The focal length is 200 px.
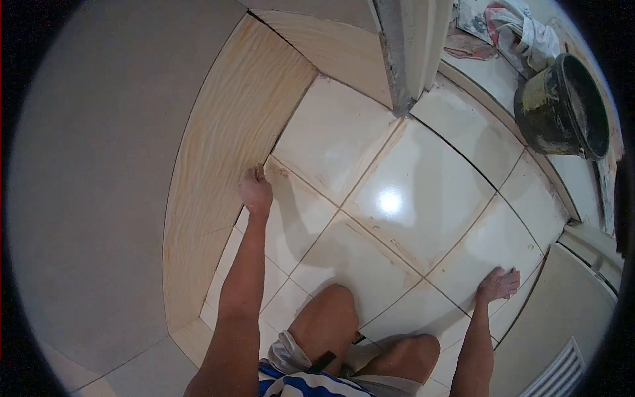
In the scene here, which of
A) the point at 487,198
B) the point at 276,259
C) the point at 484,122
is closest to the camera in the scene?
the point at 484,122

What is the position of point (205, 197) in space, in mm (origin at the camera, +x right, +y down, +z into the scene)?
(-297, -22, 471)

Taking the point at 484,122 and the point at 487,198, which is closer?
the point at 484,122

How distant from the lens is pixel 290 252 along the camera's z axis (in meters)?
0.628

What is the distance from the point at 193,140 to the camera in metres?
0.329

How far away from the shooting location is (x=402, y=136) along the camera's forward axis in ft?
1.452

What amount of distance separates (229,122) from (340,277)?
50.5 centimetres

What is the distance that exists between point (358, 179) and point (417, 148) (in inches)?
6.63

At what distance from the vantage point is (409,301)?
1.621 ft

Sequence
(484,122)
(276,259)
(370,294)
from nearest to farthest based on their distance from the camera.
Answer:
(484,122) → (370,294) → (276,259)

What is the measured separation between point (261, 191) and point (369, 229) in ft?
0.932

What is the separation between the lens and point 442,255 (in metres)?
0.447

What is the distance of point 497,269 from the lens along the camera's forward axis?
0.375m

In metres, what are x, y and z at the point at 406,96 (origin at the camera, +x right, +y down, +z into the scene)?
(0.199, -0.253, 0.389)

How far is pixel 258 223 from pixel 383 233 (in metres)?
0.309

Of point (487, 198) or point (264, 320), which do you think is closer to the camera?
point (487, 198)

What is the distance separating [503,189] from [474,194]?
0.091 m

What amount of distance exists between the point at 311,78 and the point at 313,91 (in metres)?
0.038

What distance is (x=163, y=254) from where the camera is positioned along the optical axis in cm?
44.4

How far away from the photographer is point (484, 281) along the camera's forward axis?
1.290 feet

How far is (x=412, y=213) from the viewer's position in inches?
18.45

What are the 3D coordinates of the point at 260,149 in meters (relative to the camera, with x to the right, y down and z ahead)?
(-0.166, -0.159, 0.543)
